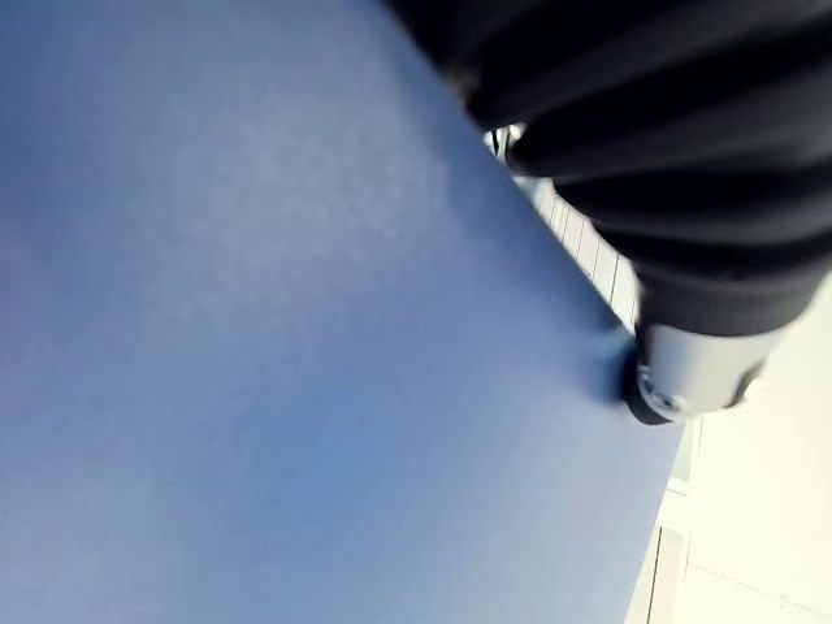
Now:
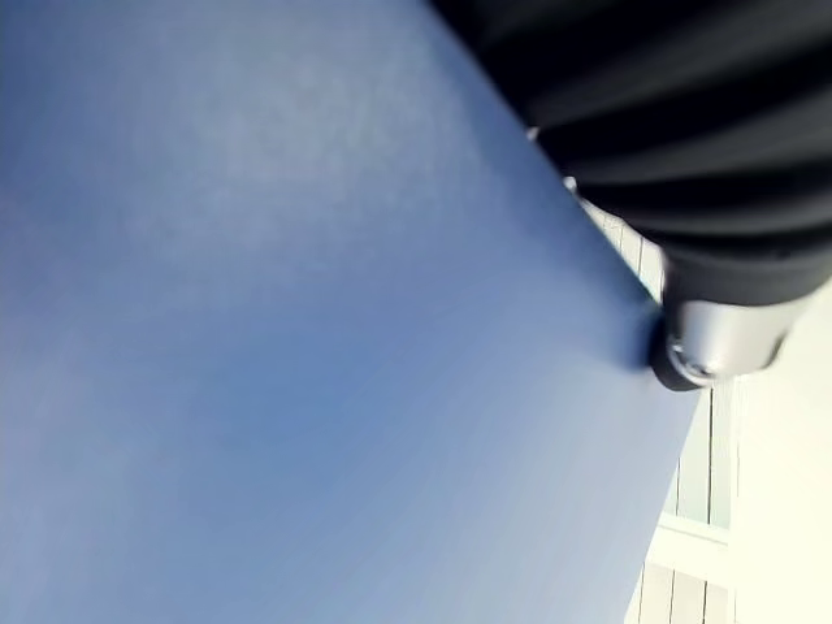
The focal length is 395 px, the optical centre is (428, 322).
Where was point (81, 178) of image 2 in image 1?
out of view
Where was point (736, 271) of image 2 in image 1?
on the gripper
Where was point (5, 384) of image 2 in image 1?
out of view
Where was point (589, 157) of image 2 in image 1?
on the gripper
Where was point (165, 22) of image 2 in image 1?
out of view
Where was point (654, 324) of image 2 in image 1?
on the gripper
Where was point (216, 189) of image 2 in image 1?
out of view
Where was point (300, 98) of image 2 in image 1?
out of view
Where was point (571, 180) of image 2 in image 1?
on the gripper
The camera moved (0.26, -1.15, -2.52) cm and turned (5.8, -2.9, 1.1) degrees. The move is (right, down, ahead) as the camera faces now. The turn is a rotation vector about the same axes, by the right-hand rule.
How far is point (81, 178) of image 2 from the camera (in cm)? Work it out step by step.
Match in image 1: out of view, so can't triangulate
Estimated depth ≈ 3.4 cm
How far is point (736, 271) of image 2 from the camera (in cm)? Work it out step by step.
Match in image 1: it moves with the camera, so can't triangulate
Estimated depth ≈ 5.6 cm
